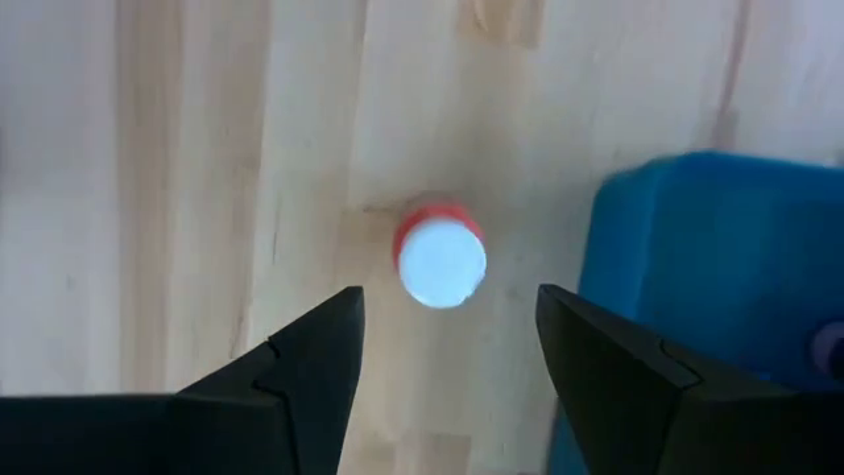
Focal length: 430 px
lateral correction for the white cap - left: 4 mm
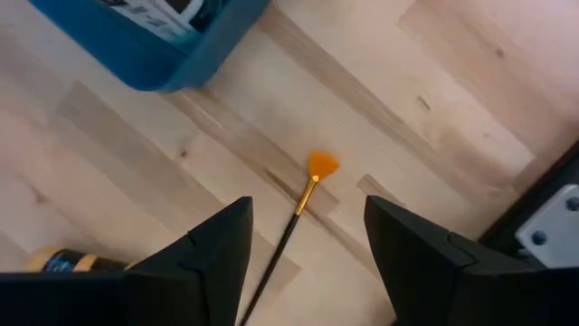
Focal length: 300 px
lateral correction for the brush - right: 14 mm
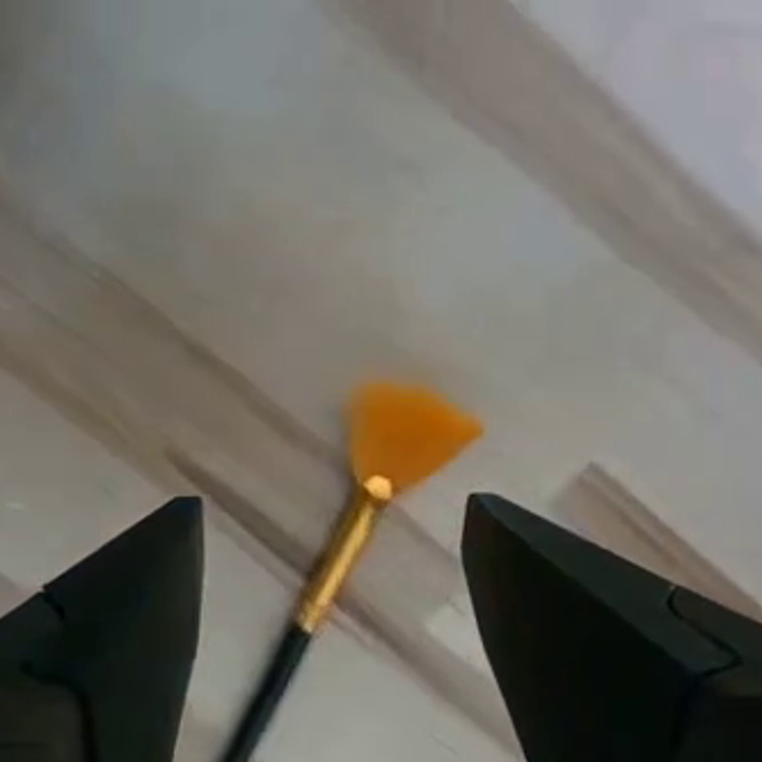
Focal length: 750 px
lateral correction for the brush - right: 13 mm
